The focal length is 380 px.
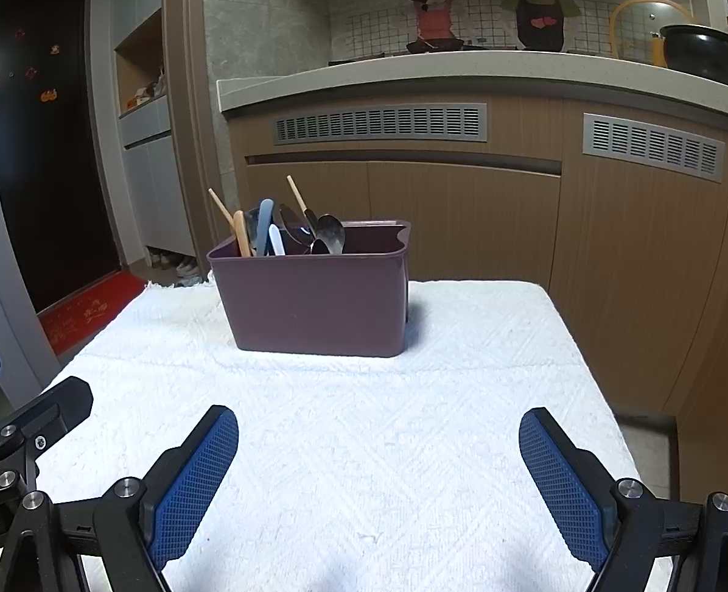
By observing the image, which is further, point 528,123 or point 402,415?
point 528,123

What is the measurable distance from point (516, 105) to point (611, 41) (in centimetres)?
64.0

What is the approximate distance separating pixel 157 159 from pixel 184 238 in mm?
451

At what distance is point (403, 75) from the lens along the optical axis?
0.681 meters

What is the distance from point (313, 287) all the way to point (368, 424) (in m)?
0.126

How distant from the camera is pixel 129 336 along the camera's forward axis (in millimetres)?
420

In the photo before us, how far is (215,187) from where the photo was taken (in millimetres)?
1075

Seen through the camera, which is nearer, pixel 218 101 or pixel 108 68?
pixel 218 101

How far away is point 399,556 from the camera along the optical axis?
179 mm

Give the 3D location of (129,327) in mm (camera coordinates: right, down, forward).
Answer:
(-321, 41, 439)

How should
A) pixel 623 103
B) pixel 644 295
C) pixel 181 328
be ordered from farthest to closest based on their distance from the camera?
pixel 644 295 > pixel 623 103 > pixel 181 328

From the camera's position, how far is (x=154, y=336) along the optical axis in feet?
1.356

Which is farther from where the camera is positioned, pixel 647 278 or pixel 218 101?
pixel 218 101

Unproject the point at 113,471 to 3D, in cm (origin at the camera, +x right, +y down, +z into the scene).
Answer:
(-20.9, 14.3, 23.4)

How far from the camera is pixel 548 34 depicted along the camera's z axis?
0.893 m

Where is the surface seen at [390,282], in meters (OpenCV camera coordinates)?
(0.022, -0.012, 0.315)

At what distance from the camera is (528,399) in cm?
28.0

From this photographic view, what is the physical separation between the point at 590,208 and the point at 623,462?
0.563 m

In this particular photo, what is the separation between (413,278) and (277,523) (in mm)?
773

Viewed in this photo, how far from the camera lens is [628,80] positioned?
0.449 meters

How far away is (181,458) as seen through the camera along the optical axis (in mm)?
80

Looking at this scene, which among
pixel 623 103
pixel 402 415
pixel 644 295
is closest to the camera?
pixel 402 415

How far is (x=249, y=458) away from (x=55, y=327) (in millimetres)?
2054
